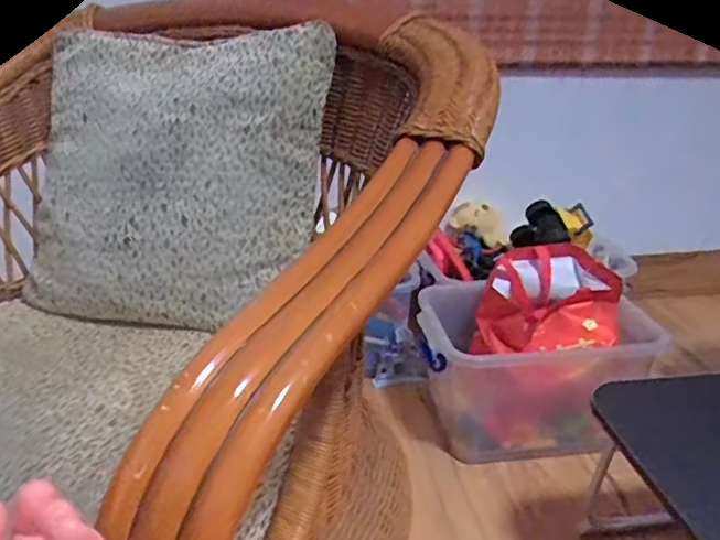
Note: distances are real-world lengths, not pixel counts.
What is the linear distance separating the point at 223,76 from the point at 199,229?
7.91 inches

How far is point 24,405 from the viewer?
676 millimetres

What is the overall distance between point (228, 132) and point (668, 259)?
1.738 meters

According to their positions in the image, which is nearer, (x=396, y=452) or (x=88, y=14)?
(x=396, y=452)

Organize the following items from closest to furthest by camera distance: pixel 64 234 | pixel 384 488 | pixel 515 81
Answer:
pixel 384 488, pixel 64 234, pixel 515 81

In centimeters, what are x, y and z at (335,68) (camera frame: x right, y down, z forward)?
(-3.2, -26.4, 84.0)

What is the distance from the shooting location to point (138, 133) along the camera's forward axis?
0.824m

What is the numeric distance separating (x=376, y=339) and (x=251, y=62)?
845mm

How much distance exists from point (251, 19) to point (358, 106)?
237 millimetres

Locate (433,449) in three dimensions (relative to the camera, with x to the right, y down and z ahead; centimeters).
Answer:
(14.7, 35.5, 127.0)

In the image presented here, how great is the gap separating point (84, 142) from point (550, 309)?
3.160ft

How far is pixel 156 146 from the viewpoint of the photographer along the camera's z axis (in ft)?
2.637

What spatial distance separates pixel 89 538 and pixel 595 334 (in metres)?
1.244

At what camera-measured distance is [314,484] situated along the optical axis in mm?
567

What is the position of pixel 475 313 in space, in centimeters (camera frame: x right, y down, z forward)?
(23.7, 8.9, 131.1)

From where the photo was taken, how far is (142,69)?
894mm

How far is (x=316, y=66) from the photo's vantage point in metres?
0.816

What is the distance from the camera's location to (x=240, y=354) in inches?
17.49

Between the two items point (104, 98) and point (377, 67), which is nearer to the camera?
point (377, 67)

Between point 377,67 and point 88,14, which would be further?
point 88,14

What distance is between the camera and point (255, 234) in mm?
791

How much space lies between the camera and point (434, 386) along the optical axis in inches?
58.96

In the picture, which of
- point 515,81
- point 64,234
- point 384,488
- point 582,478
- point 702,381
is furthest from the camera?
point 515,81
